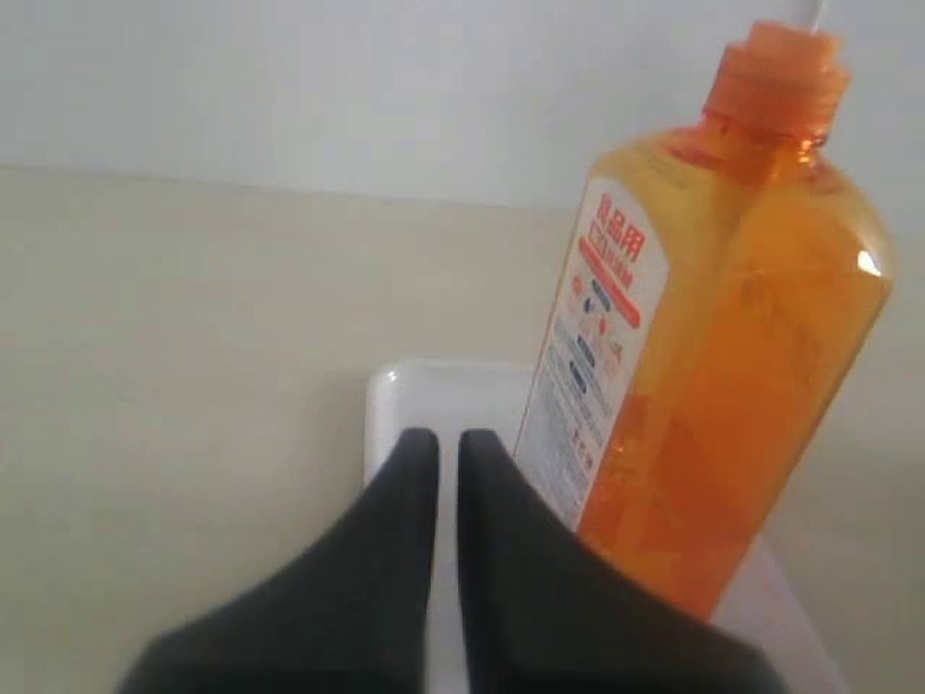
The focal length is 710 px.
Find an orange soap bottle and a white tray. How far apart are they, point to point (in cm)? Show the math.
Orange soap bottle: pixel (708, 363), depth ≈ 20.6 cm
White tray: pixel (435, 398), depth ≈ 43.4 cm
Difference in the image plane ≈ 9.4 cm
Depth difference = 43.4 − 20.6 = 22.8 cm
Straight-line distance = √(difference in the image plane² + depth difference²) = √(9.4² + 22.8²) = 24.7 cm
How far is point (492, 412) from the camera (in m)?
0.43
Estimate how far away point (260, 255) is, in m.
0.56
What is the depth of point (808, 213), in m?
0.20
